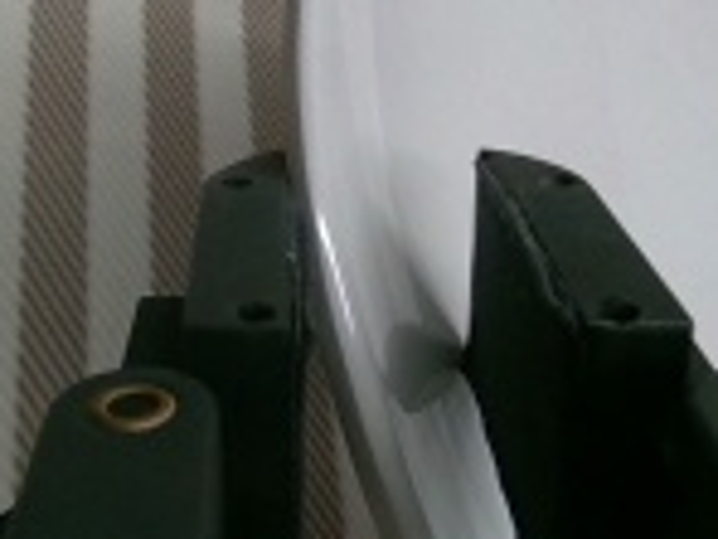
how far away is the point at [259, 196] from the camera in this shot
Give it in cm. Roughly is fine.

9 centimetres.

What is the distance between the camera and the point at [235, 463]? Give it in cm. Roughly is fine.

8 centimetres.

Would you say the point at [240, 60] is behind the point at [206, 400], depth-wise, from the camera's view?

Yes.

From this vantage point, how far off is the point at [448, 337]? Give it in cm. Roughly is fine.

10 centimetres.

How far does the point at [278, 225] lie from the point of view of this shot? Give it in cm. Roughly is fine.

9 centimetres.

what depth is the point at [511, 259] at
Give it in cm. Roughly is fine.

9 centimetres.

